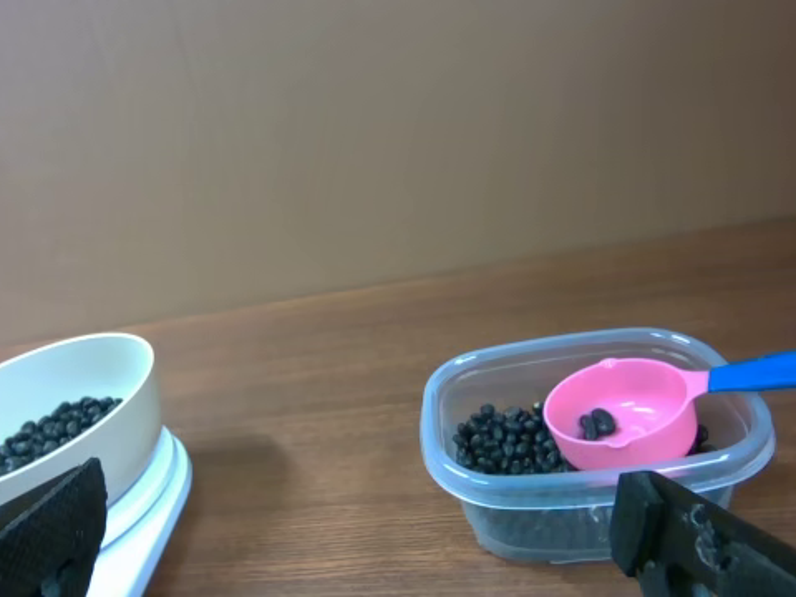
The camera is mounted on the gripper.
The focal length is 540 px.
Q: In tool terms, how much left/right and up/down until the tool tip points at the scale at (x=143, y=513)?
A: Move the gripper 13.9 centimetres to the left and 18.5 centimetres down.
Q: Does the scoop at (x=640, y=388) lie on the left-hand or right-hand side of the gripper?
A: Right, that's it.
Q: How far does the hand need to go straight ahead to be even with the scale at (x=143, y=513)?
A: 17.1 centimetres.
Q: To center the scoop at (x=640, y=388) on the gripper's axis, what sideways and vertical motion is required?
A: The in-plane displacement from the gripper axis to the scoop at (x=640, y=388) amounts to 15.4 centimetres to the right and 10.2 centimetres down.
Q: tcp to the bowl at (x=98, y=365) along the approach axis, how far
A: The bowl at (x=98, y=365) is 27.8 centimetres ahead.
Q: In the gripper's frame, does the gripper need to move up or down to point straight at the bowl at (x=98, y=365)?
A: In the gripper frame, pointing straight at the bowl at (x=98, y=365) requires the gripper to move down.
